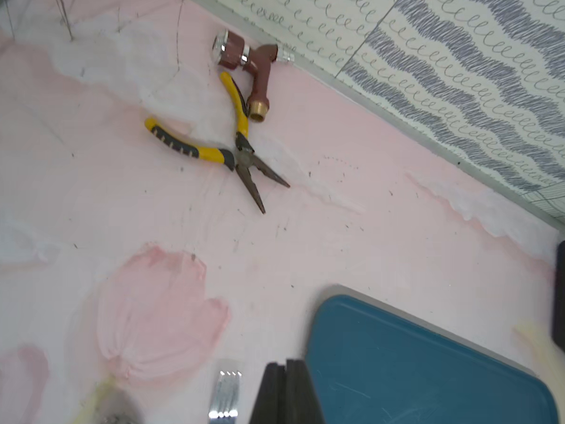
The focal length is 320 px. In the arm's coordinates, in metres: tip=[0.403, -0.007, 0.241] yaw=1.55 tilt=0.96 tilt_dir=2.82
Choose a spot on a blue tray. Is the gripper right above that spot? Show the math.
Blue tray: pixel (439, 419)
Where the gripper would land: (186, 365)
Offset right in the picture ≈ 0.276 m
Offset up in the picture ≈ -0.051 m
Picture right, in the arm's axes = (cos(yaw), sin(yaw)) = (cos(1.55), sin(1.55)) = (0.021, 1.000)
Picture up, in the arm's axes = (-sin(yaw), cos(yaw)) = (-1.000, 0.021)
Move = offset right · picture right + offset up · picture up = 0.276 · (0.021, 1.000) + (-0.051) · (-1.000, 0.021) = (0.057, 0.275) m
Target = tip + move = (0.403, -0.007) + (0.057, 0.275) = (0.460, 0.268) m
Distance to move = √(0.057² + 0.275²) = 0.281 m
Lined up (within 0.02 m)? 0.281 ≥ 0.02, so no
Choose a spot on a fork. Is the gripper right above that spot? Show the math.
Fork: pixel (222, 413)
Where the gripper would land: (186, 365)
Offset right in the picture ≈ 0.035 m
Offset up in the picture ≈ -0.035 m
Picture right, in the arm's axes = (cos(yaw), sin(yaw)) = (cos(1.55), sin(1.55)) = (0.021, 1.000)
Picture up, in the arm's axes = (-sin(yaw), cos(yaw)) = (-1.000, 0.021)
Move = offset right · picture right + offset up · picture up = 0.035 · (0.021, 1.000) + (-0.035) · (-1.000, 0.021) = (0.036, 0.034) m
Target = tip + move = (0.403, -0.007) + (0.036, 0.034) = (0.439, 0.027) m
Distance to move = √(0.036² + 0.034²) = 0.050 m
Lined up (within 0.02 m)? 0.050 ≥ 0.02, so no
